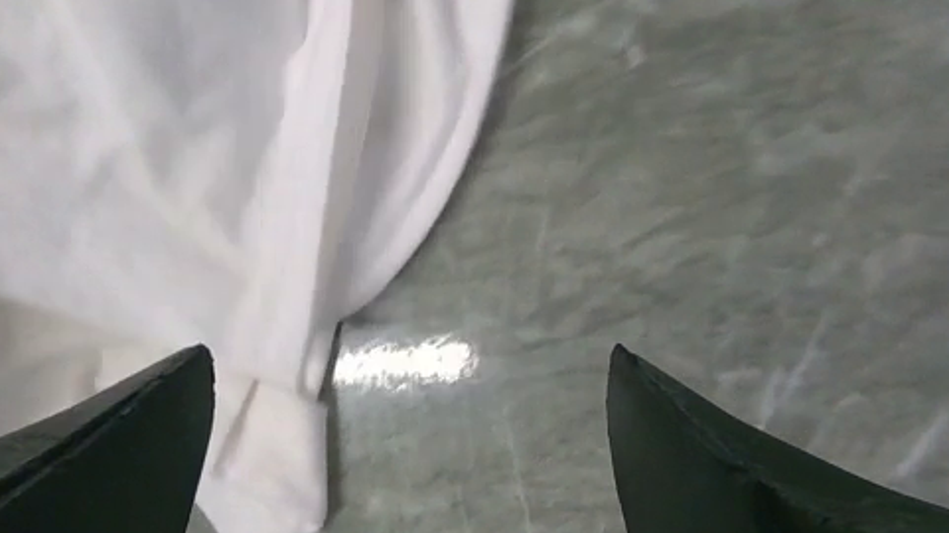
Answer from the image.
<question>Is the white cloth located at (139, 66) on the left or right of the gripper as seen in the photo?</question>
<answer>left</answer>
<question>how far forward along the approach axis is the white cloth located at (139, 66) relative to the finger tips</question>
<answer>about 4.2 in</answer>
